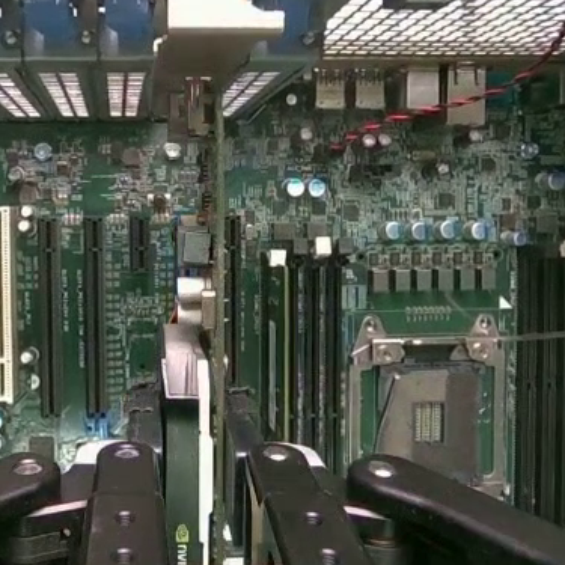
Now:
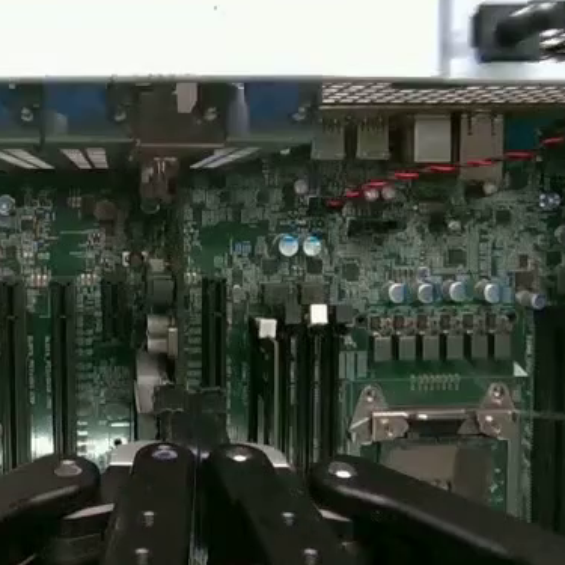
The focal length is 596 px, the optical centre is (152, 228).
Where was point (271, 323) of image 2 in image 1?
[281, 253]
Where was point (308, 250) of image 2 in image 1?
[313, 191]
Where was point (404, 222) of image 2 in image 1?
[399, 168]
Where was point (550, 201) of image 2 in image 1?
[530, 150]
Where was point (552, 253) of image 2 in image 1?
[532, 197]
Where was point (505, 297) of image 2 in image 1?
[490, 236]
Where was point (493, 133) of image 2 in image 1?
[477, 83]
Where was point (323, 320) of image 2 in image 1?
[327, 250]
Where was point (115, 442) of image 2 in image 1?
[141, 366]
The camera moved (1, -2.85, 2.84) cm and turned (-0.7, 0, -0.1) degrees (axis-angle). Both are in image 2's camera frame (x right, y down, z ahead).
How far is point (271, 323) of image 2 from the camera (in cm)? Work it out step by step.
In image 1: (281, 253)
Lens distortion: small
Corrected for the turn = (281, 253) rotated by (0.7, 0, 0.1) degrees = (281, 246)
Shift in y = 246 - 323 = -77 px
Pixels from centre = 246 - 228 = 18 px
Depth = (focal length * move down - pixels from centre * move ahead) / shift = (596 * (-2.85) - 18 * 2.84) / (-77) = (-1698.6 - 51.12) / (-77) = -1749.72 / (-77) = 22.7 cm
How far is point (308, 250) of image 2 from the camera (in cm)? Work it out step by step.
In image 1: (313, 191)
Lens distortion: small
Corrected for the turn = (313, 191) rotated by (0.7, 0, 0.1) degrees = (313, 184)
Shift in y = 184 - 250 = -66 px
Pixels from centre = 184 - 228 = -44 px
Depth = (focal length * move down - pixels from centre * move ahead) / shift = (596 * (-2.85) - (-44) * 2.84) / (-66) = (-1698.6 - (-124.96)) / (-66) = -1573.64 / (-66) = 23.8 cm
